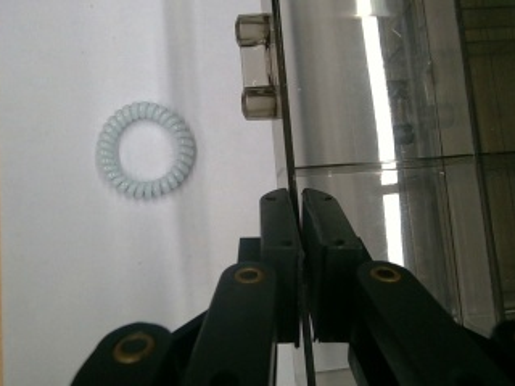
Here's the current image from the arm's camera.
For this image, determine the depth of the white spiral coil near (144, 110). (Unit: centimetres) 19.5
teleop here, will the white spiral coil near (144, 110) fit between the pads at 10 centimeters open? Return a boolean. true
